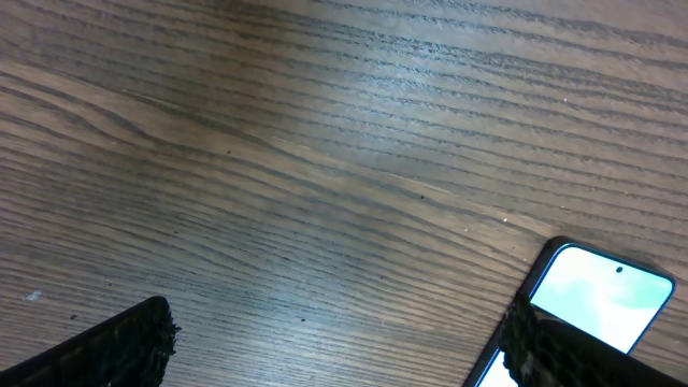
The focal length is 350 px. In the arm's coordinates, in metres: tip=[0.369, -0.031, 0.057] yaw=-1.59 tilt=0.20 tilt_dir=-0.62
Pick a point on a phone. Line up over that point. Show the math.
Phone: at (607, 295)
Going straight down, the gripper lands at: (325, 227)
Gap right in the picture ~ 0.144 m
Gap up in the picture ~ -0.039 m
Picture right, in the arm's axes = (cos(yaw), sin(yaw)) = (cos(-1.59), sin(-1.59)) = (-0.019, -1.000)
Picture up, in the arm's axes = (-sin(yaw), cos(yaw)) = (1.000, -0.019)
Move = gap right * picture right + gap up * picture up = 0.144 * (-0.019, -1.000) + (-0.039) * (1.000, -0.019) = (-0.042, -0.143) m
Target = tip + move = (0.369, -0.031) + (-0.042, -0.143) = (0.327, -0.174) m
Length of the move = sqrt((-0.042)**2 + (-0.143)**2) = 0.149 m
Lined up already (within 0.02 m)? 0.149 >= 0.02, so no
